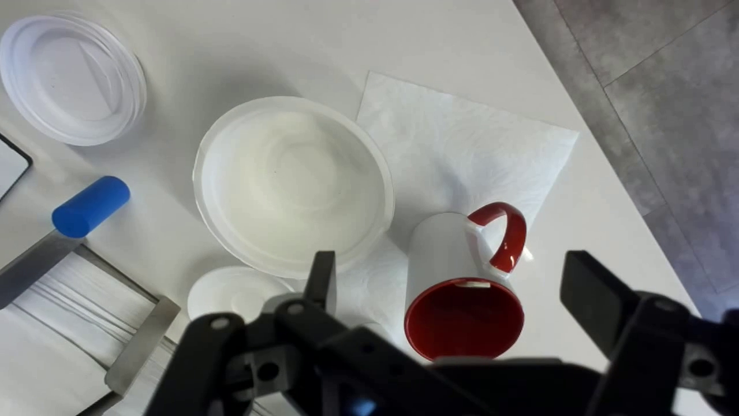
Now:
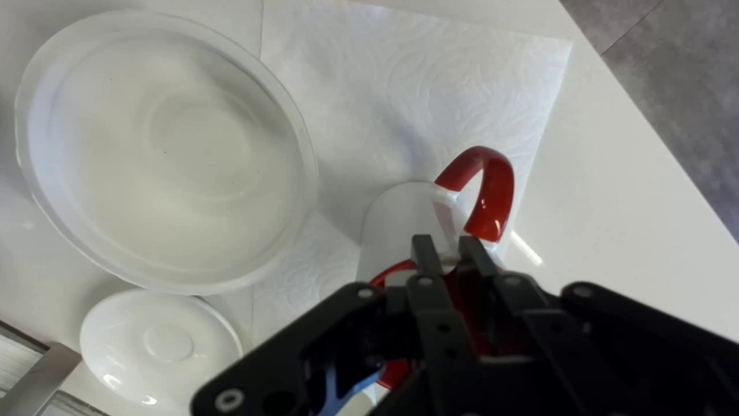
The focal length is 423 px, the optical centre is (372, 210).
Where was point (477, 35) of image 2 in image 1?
[513, 120]
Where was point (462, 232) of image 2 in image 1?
[487, 262]
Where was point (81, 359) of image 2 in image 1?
[180, 311]
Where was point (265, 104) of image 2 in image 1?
[357, 151]
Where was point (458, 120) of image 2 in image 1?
[490, 175]
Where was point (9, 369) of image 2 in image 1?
[135, 313]
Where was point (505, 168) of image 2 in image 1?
[521, 221]
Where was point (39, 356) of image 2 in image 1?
[153, 305]
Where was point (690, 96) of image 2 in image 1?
[689, 127]
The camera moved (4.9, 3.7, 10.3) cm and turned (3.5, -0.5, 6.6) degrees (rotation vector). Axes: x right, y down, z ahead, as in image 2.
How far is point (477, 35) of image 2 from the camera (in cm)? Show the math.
In image 1: (513, 120)
Lens distortion: small
Without the rotation = (513, 120) rotated by (-3.5, 0.5, -6.6) degrees = (506, 131)
Shift in y = 131 - 35 = 96 px
Pixels from centre = 131 - 210 = -79 px
Depth = (focal length · move down - pixels from centre · move ahead) / shift = (423 · 3.7 - (-79) · 10.3) / 96 = (1565.1 - (-813.7)) / 96 = 2378.8 / 96 = 24.8 cm
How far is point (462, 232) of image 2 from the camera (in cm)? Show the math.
In image 1: (487, 262)
Lens distortion: small
Without the rotation = (487, 262) rotated by (-3.5, 0.5, -6.6) degrees = (499, 275)
Shift in y = 275 - 232 = 43 px
Pixels from centre = 275 - 210 = 65 px
Depth = (focal length · move down - pixels from centre · move ahead) / shift = (423 · 3.7 - 65 · 10.3) / 43 = (1565.1 - 669.5) / 43 = 895.6 / 43 = 20.8 cm
